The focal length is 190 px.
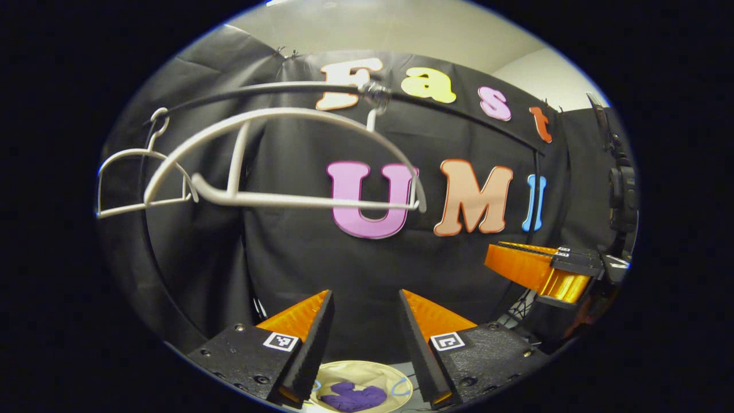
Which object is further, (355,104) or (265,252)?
(265,252)

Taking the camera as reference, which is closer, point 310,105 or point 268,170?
point 310,105

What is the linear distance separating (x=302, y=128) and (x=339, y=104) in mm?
94

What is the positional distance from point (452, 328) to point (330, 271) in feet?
1.05

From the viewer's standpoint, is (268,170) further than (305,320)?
Yes

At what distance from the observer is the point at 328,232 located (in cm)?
36.0

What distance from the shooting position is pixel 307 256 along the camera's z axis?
0.37 m

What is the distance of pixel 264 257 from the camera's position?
37.4 cm

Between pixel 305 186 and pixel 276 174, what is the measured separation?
7.5 centimetres

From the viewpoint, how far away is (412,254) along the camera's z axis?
1.181 ft

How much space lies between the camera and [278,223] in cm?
35.8

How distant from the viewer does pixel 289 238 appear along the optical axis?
36.3 centimetres

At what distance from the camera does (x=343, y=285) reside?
0.37 metres

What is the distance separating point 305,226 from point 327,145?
192mm

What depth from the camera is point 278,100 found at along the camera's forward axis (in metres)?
0.29

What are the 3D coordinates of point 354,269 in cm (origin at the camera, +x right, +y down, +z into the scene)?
(-2.7, 14.1, 36.2)

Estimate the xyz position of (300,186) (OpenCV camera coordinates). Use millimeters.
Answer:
(-133, -52, 345)

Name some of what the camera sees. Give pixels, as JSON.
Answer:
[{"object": "small hanger", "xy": [137, 178]}, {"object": "round cream laundry hamper", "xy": [367, 373]}, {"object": "big hanger", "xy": [275, 155]}, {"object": "dark rail", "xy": [275, 90]}, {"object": "purple clothes", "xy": [351, 397]}]
